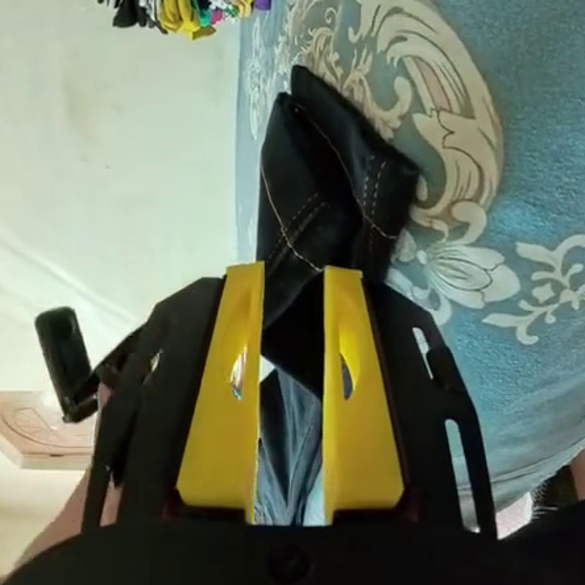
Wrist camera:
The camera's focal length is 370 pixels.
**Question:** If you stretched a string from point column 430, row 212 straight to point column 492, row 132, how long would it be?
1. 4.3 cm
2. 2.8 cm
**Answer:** 1

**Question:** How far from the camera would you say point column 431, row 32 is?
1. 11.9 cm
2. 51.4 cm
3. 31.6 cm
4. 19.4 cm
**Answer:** 1

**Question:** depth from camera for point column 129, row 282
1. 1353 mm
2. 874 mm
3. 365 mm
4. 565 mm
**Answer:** 1

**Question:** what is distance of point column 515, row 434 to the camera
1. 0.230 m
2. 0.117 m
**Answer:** 1

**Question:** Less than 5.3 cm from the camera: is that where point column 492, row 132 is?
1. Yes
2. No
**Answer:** 2

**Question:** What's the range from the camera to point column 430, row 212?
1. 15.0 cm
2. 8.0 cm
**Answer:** 1

